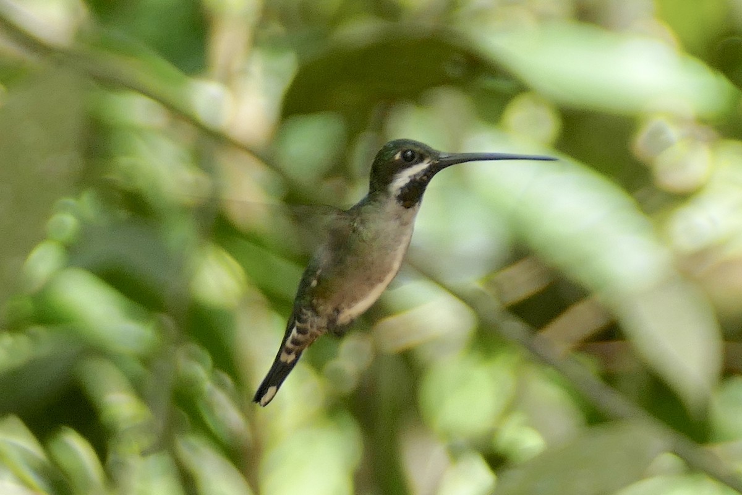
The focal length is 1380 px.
Query: Looking at this photo, what's the depth of the blurred green leaf located at <611, 263> (centimeters)? Round it. Spell it out.
Result: Fifty-four centimetres
Query: Check whether the hummingbird located at <362, 250> lies at a greater depth than pixel <563, 219>. Return a boolean.
Result: False
Query: Which one's further back, pixel <174, 27> or pixel <667, 286>?
Result: Pixel <174, 27>
Query: Is pixel <240, 303> less than 90 centimetres away from where the picture was taken? Return a boolean.
Result: True
